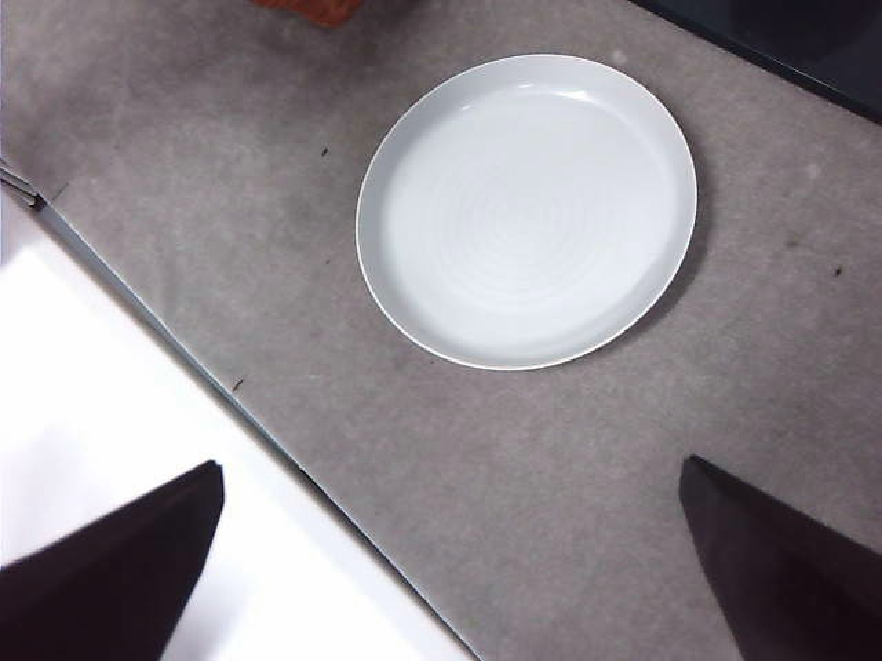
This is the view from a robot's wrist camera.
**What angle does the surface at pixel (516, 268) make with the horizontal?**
1 deg.

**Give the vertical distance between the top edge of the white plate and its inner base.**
0.5 inches.

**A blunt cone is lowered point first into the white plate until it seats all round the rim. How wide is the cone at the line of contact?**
7.0 inches.

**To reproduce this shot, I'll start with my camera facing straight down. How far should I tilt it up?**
22 deg.

